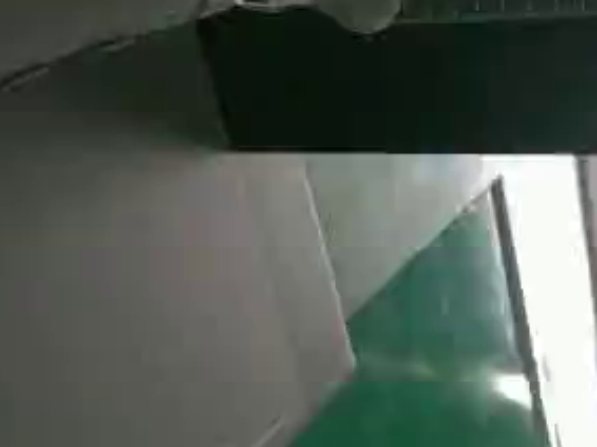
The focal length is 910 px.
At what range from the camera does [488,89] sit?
30.1cm

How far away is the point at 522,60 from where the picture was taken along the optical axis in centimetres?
28.9

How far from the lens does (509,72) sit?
0.294 metres

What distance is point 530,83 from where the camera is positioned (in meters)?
0.291

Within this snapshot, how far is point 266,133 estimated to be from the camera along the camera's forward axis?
0.369 metres
